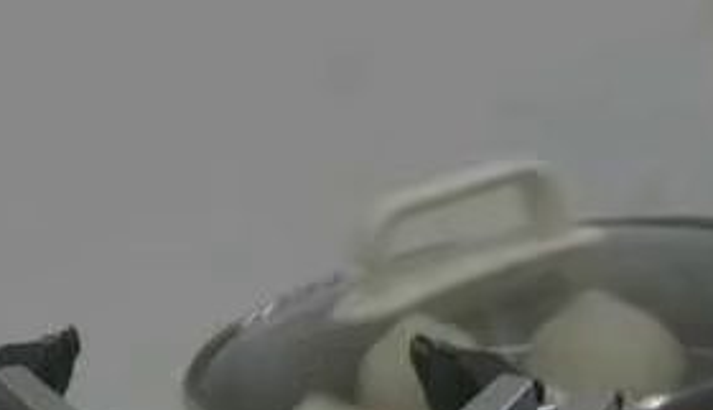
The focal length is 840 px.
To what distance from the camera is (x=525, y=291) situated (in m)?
0.499

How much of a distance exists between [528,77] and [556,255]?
13.73 inches

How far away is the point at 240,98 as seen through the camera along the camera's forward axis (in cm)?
72.5

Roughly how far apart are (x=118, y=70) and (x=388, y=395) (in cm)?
36.4

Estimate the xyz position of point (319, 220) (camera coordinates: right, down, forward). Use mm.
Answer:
(-36, 13, 762)

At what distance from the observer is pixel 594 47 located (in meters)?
0.832

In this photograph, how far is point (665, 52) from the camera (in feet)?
2.812

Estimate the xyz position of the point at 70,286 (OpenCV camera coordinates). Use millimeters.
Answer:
(-245, 70, 693)

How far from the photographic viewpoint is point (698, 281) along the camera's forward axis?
1.579ft

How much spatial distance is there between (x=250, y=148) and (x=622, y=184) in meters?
0.364

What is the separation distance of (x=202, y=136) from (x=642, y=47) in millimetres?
435

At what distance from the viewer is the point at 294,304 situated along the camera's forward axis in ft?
1.745

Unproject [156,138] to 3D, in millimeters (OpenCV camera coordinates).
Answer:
(-173, -57, 705)

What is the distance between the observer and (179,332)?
28.74 inches

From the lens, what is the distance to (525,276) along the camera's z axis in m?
0.497

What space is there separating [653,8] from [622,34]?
0.041 m

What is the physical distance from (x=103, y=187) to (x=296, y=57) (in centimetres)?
20.5

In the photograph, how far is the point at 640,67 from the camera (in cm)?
85.0
